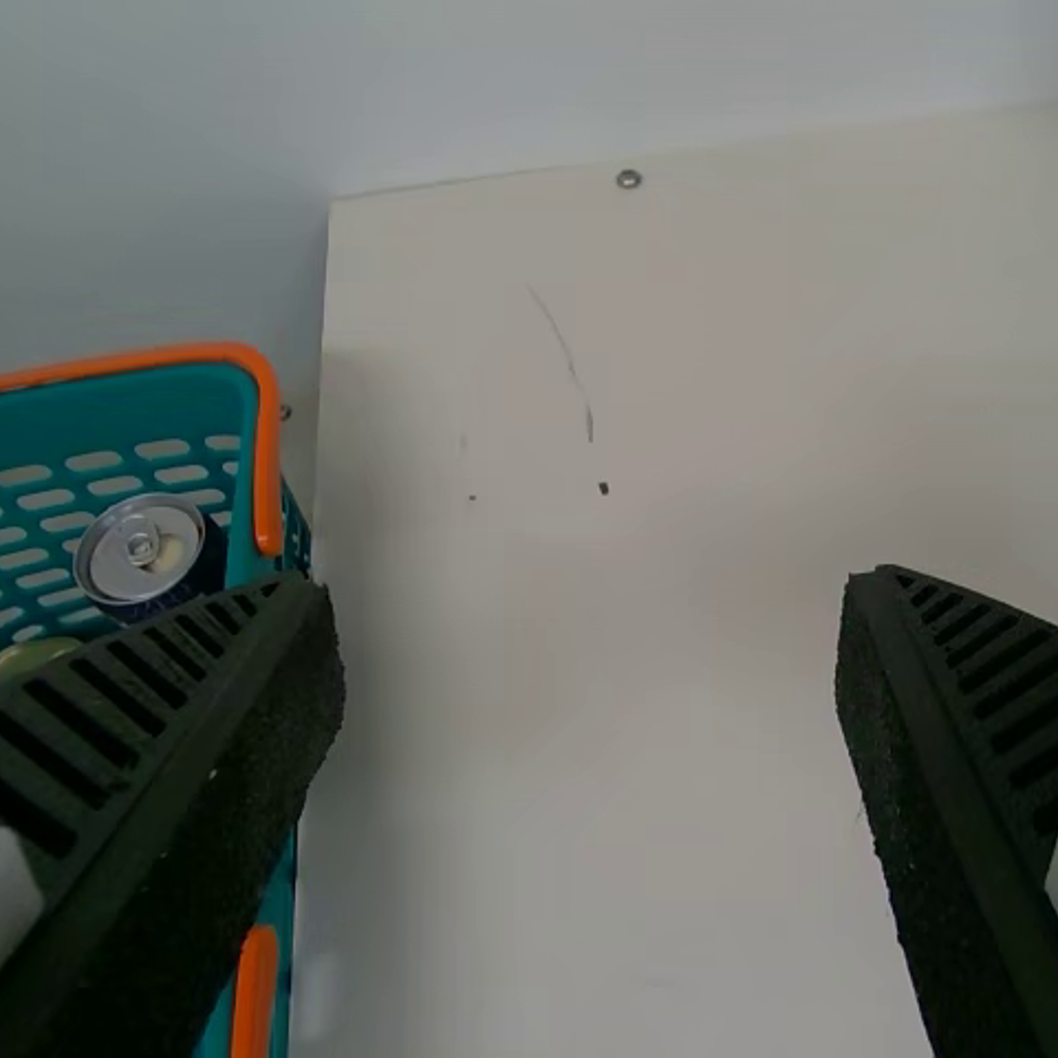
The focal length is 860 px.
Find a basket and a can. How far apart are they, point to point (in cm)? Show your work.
Basket: at (45, 446), depth: about 40.0 cm
Can: at (148, 556), depth: about 36.0 cm
Gap across the image: about 8.8 cm
Depth gap = 40.0 - 36.0 = 4.0 cm
Distance = sqrt(gap across the image^2 + depth gap^2) = sqrt(8.8^2 + 4.0^2) = 9.7 cm
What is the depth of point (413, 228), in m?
0.47
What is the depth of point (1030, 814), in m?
0.08
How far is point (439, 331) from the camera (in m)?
0.43
